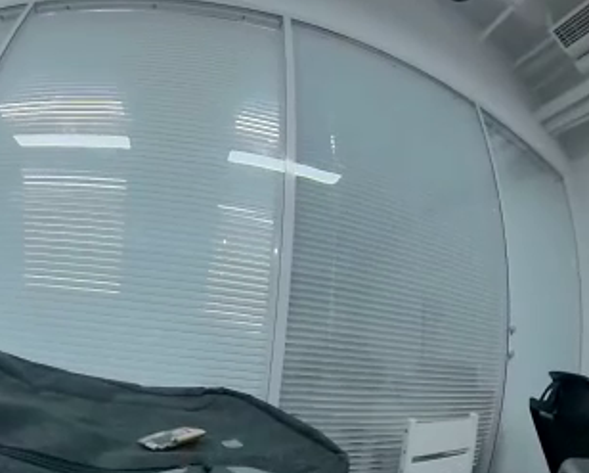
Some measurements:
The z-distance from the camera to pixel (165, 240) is 0.76 m.
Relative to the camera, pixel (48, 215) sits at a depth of 0.65 m.
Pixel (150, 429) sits 0.24 m from the camera.
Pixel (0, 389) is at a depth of 0.17 m.
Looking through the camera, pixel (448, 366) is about 1.03 m away.
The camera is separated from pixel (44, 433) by 0.13 m.
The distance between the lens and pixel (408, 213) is 1.15 m.
